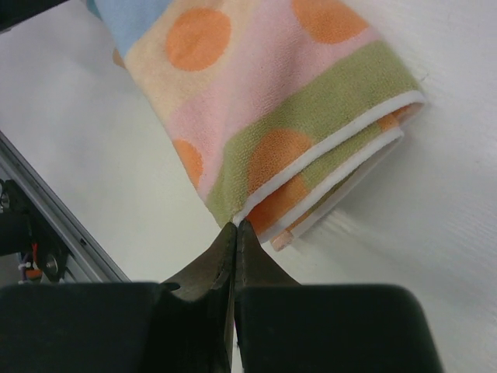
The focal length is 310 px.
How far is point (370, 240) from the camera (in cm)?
18.2
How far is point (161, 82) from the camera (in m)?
0.193
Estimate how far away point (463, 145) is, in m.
0.150
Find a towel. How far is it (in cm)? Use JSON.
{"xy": [280, 99], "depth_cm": 15.3}
